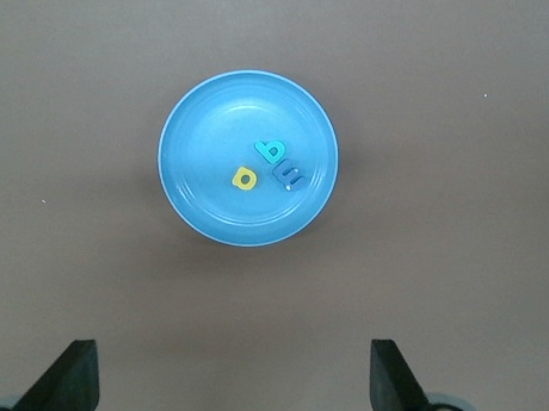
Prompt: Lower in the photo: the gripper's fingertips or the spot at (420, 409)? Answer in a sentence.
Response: In the photo, the spot at (420, 409) appears lower than the gripper's fingertips.

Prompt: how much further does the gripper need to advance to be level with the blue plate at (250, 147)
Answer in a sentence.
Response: Along the tool axis, the blue plate at (250, 147) sits beyond the tool tip by 37.1 centimeters.

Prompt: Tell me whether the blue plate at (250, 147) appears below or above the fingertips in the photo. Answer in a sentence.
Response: The blue plate at (250, 147) appears above the fingertips in the photo.

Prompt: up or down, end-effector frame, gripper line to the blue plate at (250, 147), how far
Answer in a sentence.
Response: The up/down move of the end effector in its own frame that lines it up with the blue plate at (250, 147) is 6.2 centimeters up.

